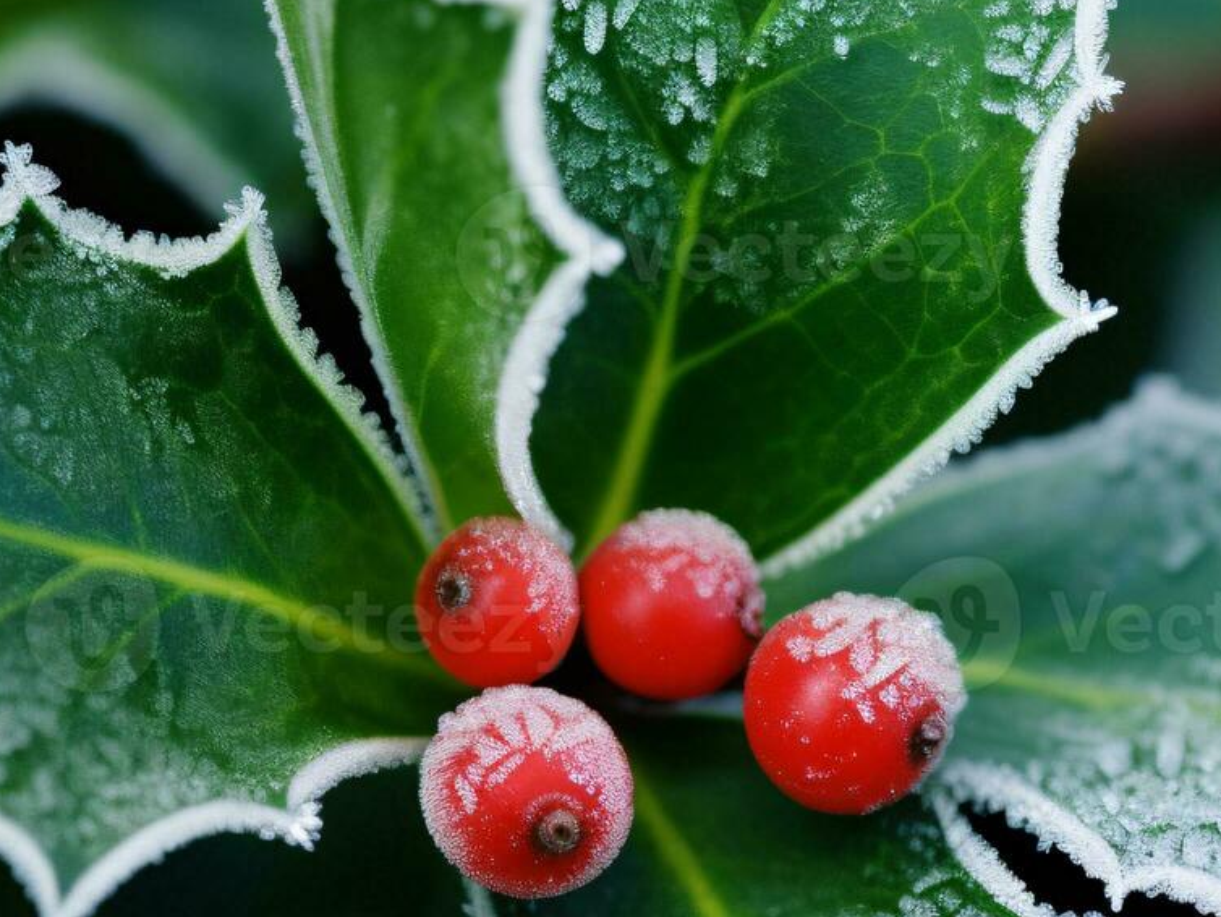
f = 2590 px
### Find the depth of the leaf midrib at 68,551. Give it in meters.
0.10 meters.

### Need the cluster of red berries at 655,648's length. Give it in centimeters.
2 centimeters.

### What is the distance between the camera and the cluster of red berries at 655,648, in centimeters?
11 centimeters.

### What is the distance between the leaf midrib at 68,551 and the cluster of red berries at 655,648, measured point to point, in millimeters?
24 millimeters.

